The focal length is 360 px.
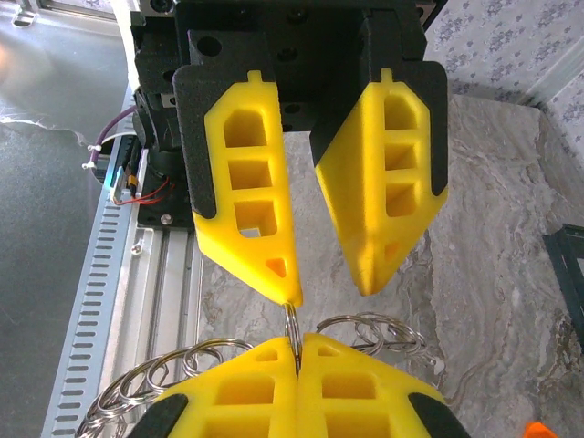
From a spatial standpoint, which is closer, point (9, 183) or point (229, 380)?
point (229, 380)

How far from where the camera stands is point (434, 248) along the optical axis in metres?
0.526

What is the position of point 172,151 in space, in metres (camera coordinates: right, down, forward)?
(-0.136, -0.076, 0.401)

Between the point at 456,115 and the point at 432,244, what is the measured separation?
320mm

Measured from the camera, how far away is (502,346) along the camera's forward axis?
1.549 feet

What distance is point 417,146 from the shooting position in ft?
0.349

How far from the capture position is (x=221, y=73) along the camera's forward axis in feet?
0.303

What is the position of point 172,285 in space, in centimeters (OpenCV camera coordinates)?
(-13.9, 7.6, 41.1)

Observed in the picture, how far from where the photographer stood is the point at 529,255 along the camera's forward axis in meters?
0.564

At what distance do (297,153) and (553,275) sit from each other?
1.459 ft

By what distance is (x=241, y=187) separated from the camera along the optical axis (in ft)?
0.341

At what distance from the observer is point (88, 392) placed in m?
0.343

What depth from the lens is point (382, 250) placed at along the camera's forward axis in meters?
0.106

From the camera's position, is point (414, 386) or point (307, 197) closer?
point (414, 386)

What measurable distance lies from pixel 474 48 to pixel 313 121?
73.3cm

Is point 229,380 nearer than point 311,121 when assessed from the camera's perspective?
Yes

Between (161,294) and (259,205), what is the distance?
1.144 ft
